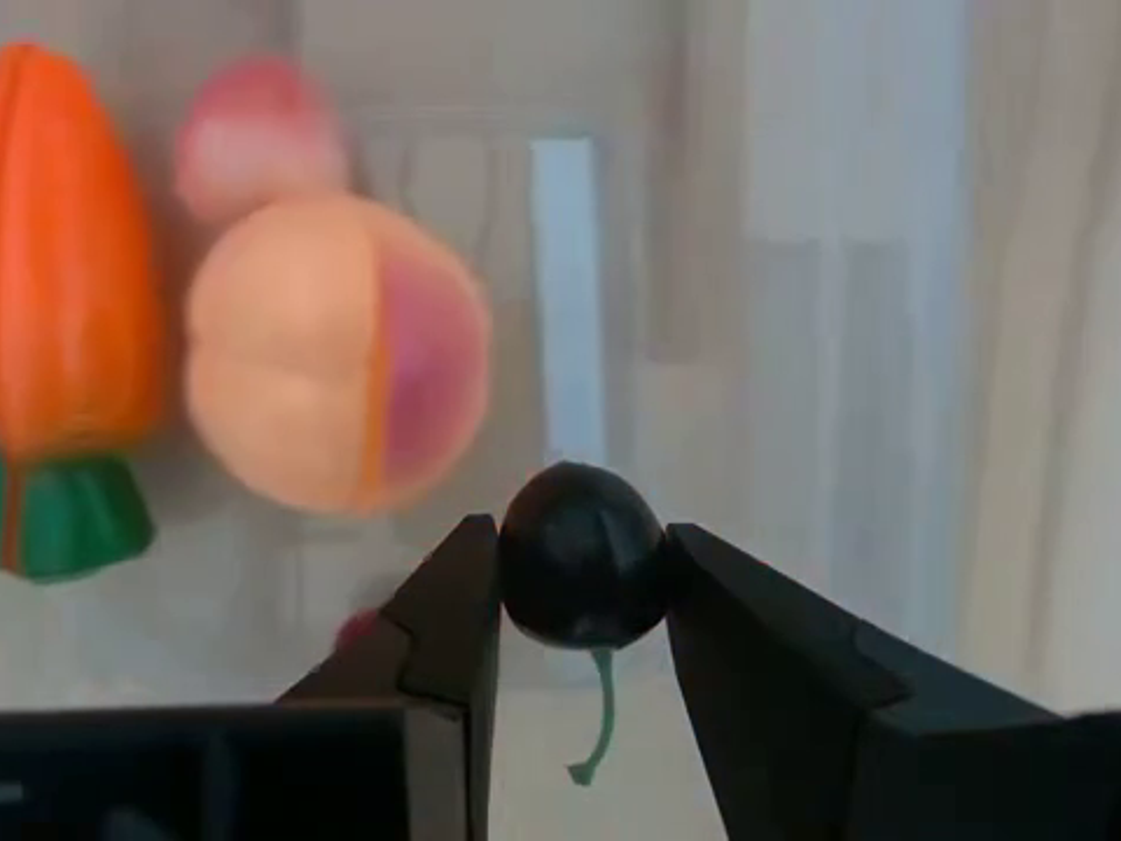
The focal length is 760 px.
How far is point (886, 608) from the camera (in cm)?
16.5
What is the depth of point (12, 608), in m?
0.160
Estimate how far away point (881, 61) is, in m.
0.155
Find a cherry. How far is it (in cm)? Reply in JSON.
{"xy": [580, 554], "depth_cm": 9.6}
